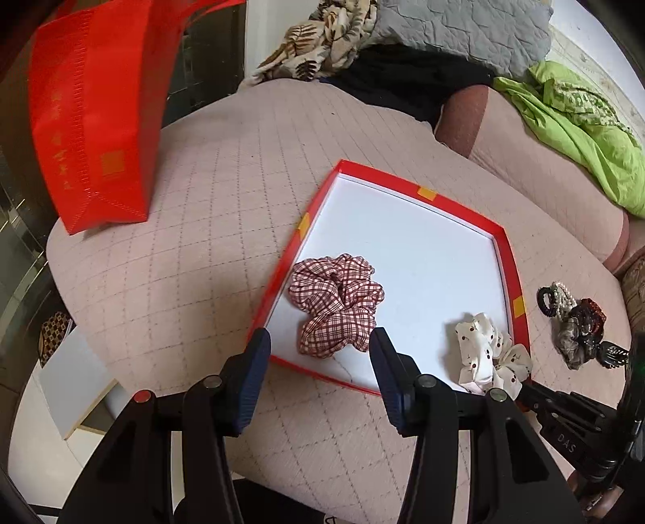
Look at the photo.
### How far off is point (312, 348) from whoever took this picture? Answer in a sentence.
Seen from the camera, point (312, 348) lies at a depth of 164 mm.

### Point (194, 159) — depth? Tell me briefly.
The camera is separated from point (194, 159) by 324 mm.

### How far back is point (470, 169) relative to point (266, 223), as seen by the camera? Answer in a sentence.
Along the viewing axis, point (470, 169) lies beyond point (266, 223) by 186 mm.

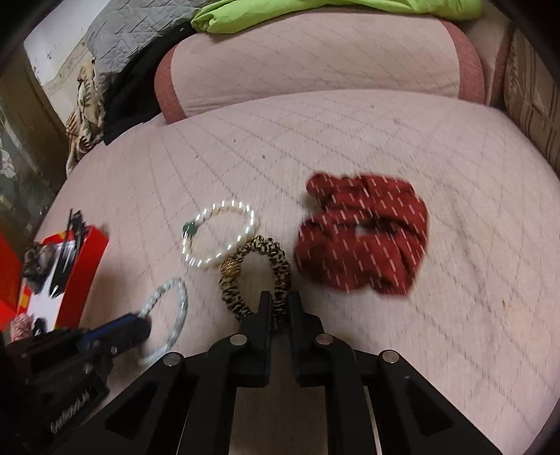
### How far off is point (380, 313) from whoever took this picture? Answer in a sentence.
Seen from the camera, point (380, 313) lies at a depth of 107 mm.

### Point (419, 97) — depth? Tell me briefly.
The camera is separated from point (419, 97) by 240 mm.

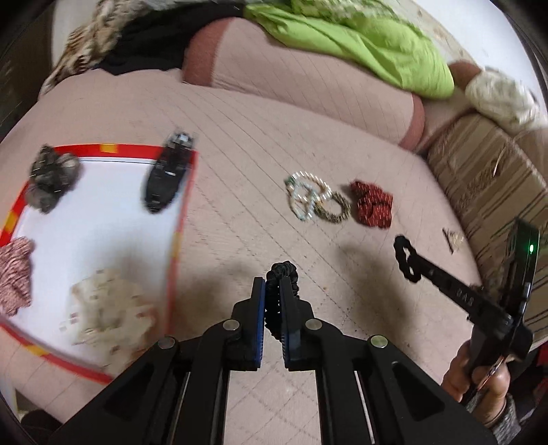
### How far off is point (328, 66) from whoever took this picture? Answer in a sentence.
Seen from the camera, point (328, 66) lies at a depth of 425 mm.

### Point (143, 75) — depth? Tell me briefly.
The camera is separated from point (143, 75) by 370 mm.

